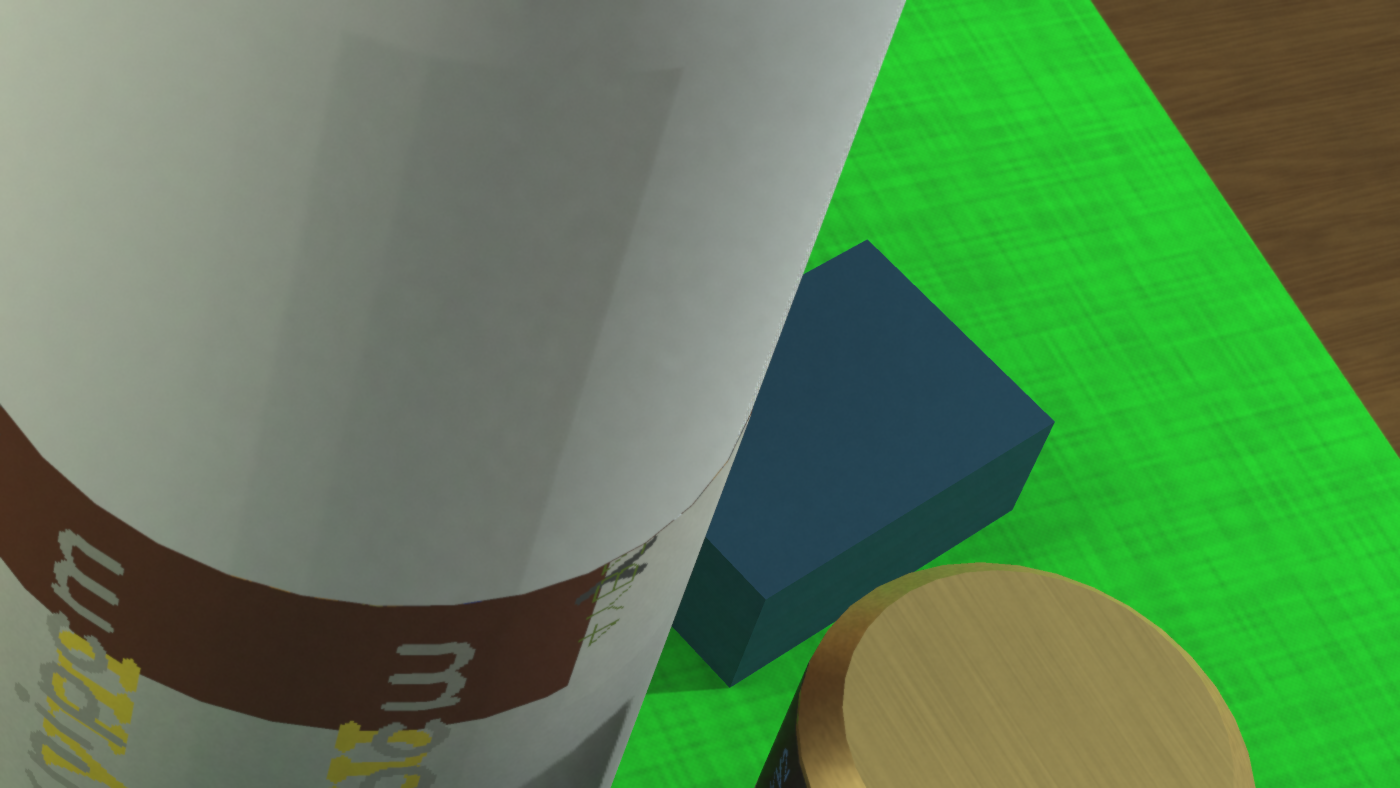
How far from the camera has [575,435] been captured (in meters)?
0.336

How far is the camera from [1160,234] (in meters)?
0.634

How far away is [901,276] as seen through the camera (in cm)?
57.9

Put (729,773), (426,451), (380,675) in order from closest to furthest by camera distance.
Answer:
(426,451) → (380,675) → (729,773)

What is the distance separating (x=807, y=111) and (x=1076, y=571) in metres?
0.274

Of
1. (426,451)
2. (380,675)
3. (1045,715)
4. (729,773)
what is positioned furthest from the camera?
(729,773)

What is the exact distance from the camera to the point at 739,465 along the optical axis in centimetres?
54.6

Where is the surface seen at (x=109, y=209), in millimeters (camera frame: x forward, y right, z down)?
(321, -54, -17)

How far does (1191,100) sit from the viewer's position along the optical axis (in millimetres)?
1916

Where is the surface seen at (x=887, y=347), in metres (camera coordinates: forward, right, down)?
(0.568, 0.030, -0.008)

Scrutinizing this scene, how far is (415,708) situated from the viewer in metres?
0.366

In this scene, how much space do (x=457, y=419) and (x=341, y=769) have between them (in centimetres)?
6.0

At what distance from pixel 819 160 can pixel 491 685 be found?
2.90 inches

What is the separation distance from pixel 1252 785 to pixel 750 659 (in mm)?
162

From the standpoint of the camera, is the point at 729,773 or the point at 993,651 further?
the point at 729,773

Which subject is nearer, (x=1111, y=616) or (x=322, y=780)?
(x=322, y=780)

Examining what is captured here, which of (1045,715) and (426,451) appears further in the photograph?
(1045,715)

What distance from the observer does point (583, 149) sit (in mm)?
302

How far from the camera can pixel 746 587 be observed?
0.533 metres

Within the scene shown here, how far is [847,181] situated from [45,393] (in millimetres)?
295

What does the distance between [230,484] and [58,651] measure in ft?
0.146

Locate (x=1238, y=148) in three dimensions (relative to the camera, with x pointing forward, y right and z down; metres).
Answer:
(1.900, 0.293, -0.133)

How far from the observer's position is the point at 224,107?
30.3cm
